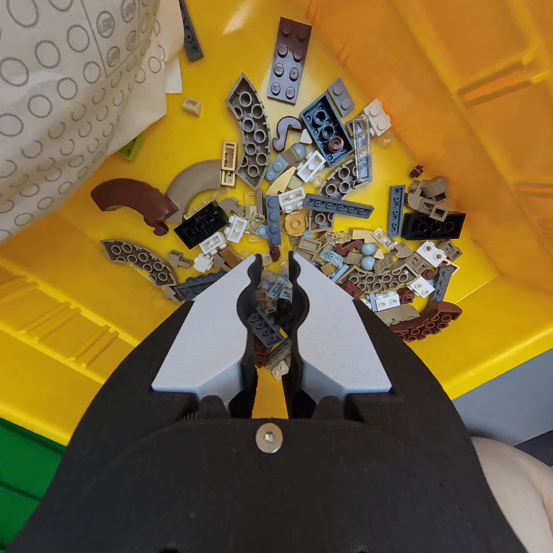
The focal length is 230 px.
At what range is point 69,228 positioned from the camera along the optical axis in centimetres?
15.5

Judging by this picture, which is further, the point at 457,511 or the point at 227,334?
the point at 227,334

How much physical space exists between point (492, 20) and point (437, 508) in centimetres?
11.8

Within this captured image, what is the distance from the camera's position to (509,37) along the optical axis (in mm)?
64

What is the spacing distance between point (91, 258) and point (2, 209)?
0.084 m

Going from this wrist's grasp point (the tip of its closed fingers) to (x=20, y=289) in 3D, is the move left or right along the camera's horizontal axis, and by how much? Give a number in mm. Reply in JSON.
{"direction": "left", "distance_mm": 128}

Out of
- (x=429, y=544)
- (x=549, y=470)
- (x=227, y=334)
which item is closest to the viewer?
(x=429, y=544)

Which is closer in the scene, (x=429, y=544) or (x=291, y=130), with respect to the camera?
(x=429, y=544)

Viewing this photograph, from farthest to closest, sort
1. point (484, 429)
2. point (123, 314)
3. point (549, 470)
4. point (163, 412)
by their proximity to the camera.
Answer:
point (484, 429), point (549, 470), point (123, 314), point (163, 412)

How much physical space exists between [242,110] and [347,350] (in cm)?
13.3

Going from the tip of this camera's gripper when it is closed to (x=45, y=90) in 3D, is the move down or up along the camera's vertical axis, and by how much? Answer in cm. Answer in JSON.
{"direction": "up", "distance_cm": 3.5}

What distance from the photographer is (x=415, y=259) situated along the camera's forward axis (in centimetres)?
15.9

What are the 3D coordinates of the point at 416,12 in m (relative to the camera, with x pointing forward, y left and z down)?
(0.076, -0.046, -0.087)

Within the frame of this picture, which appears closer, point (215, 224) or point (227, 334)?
point (227, 334)

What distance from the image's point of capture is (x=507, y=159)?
3.66 inches

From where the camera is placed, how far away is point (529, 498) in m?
0.181

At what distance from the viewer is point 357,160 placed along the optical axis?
0.130 metres

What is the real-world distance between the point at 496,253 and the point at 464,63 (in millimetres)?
123

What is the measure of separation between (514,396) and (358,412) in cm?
27.6

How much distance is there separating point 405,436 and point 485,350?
14.0 cm

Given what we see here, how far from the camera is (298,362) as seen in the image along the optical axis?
71 millimetres

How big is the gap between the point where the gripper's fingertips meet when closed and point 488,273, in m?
0.156

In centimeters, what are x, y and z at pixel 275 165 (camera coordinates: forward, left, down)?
(13.3, 0.1, -6.4)

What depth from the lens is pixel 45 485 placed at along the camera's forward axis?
0.162m

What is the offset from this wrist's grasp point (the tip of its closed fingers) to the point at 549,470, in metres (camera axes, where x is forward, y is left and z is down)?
(0.053, -0.243, 0.186)

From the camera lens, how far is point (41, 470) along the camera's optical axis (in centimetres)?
16.4

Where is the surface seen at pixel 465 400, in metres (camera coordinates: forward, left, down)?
(0.226, -0.184, 0.120)
